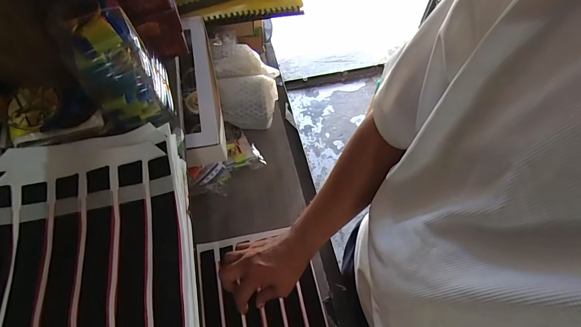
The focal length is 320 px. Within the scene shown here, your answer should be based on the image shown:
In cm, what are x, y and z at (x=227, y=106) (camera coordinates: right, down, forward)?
(-13.3, -11.8, 65.9)

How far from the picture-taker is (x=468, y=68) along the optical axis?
0.264 metres

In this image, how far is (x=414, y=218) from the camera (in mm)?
347

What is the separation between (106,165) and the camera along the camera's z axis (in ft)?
1.137

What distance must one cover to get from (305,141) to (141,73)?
1.304m

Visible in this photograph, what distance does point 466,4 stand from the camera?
0.836ft

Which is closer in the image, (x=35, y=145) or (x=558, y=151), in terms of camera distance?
(x=558, y=151)

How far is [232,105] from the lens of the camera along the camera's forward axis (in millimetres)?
655

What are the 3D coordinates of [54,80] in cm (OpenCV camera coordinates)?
(-30.7, -10.8, 39.7)

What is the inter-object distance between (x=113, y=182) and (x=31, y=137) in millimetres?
119

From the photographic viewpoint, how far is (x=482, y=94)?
265mm

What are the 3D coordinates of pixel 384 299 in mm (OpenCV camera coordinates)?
(109, 160, 392)

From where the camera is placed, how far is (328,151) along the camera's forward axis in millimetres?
1615

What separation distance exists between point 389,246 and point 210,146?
308mm

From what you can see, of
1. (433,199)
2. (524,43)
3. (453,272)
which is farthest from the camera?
(433,199)

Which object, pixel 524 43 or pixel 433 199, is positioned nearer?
pixel 524 43

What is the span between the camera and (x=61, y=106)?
1.189 ft

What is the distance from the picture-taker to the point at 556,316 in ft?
0.706

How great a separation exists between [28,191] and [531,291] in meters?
0.462

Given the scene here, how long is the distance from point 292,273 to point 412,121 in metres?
0.287

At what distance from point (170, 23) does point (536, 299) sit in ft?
1.488

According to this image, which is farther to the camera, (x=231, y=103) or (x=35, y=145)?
(x=231, y=103)

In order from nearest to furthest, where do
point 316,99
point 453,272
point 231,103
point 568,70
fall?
point 568,70 < point 453,272 < point 231,103 < point 316,99
